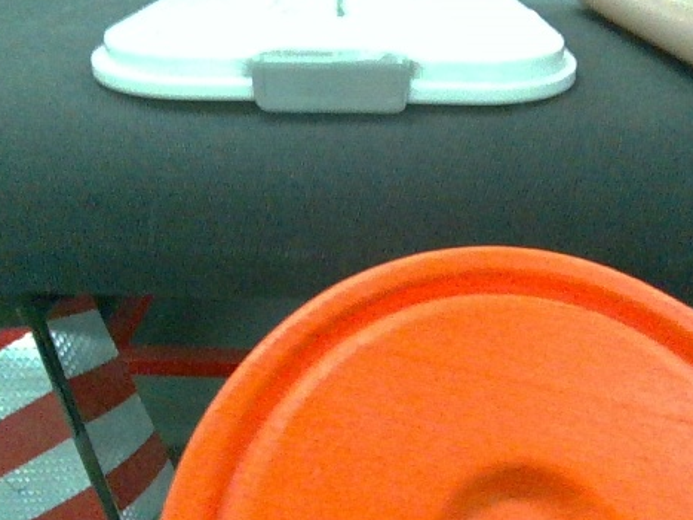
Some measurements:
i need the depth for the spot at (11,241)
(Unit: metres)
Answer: roughly 0.231 metres
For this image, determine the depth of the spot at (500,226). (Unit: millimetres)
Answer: roughly 221 millimetres
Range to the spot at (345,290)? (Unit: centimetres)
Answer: roughly 7.5 centimetres
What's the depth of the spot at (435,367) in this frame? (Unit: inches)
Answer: roughly 2.7 inches
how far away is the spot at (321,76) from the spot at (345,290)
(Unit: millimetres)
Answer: roughly 183 millimetres
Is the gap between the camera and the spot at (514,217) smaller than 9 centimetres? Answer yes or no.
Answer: no
